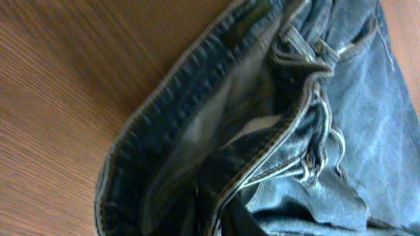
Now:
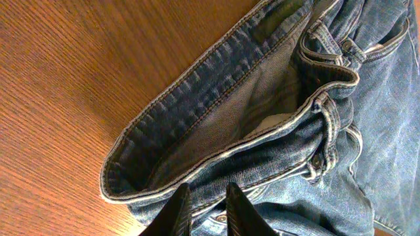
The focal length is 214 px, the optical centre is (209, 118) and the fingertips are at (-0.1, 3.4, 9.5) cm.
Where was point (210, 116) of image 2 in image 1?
[191, 126]
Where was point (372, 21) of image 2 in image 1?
[341, 22]
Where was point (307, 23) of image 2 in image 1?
[277, 26]
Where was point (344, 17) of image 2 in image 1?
[313, 19]
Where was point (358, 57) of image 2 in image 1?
[332, 57]
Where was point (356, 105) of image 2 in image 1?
[337, 104]
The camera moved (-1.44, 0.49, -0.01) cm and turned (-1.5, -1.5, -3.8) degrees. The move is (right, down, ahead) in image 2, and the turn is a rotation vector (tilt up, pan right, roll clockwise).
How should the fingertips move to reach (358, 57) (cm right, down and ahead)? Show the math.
Same point in image 1: (332, 57)
Lens distortion: small
With the camera's turn undone = (332, 57) rotated by (1.5, 1.5, 3.8) degrees = (345, 59)
Shift in x = 345 - 358 = -13 px
Pixels from centre = 345 - 209 = 136 px
Depth = (focal length × move right - pixels from centre × move ahead) / shift = (214 × (-1.44) - 136 × (-0.01)) / (-13) = (-308.16 - (-1.36)) / (-13) = -306.8 / (-13) = 23.6 cm
Right of the camera ≈ 16.7 cm
Down from the camera ≈ -6.8 cm
Offset = (right, down, depth) - fingertips = (16.7, -6.8, 23.6) - (-0.1, 3.4, 9.5) = (16.8, -10.2, 14.1) cm
Would closing now pinch that exact spot? no
